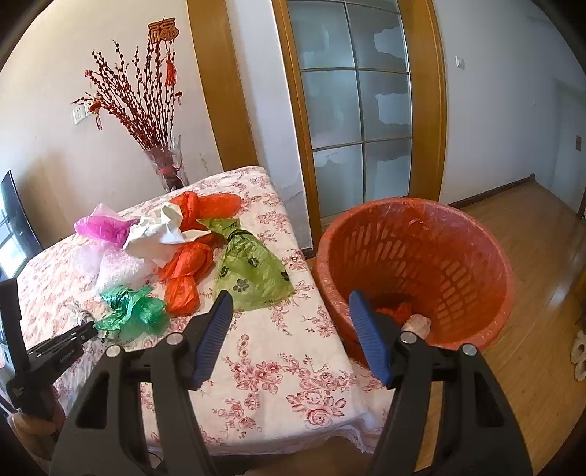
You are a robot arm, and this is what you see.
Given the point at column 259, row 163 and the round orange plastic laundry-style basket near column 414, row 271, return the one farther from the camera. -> point at column 259, row 163
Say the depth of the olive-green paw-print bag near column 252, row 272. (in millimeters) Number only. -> 243
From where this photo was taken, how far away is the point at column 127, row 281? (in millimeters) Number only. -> 248
